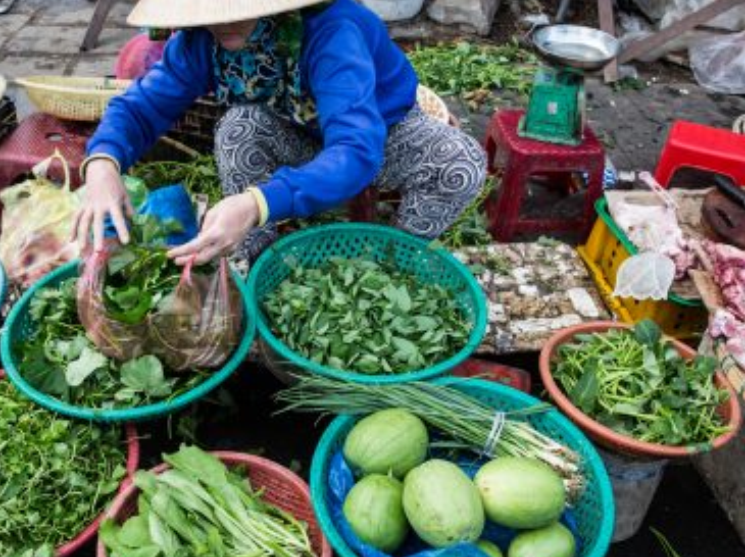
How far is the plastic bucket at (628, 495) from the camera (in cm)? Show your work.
Endpoints: (615, 452), (615, 543)
True span ≈ 28.5 cm
Span in pixels = 543 - 452 = 91 px
Focal length ≈ 760 px
Depth = focal length * true span / span in pixels = 760 * 28.5 / 91 = 238.0 cm
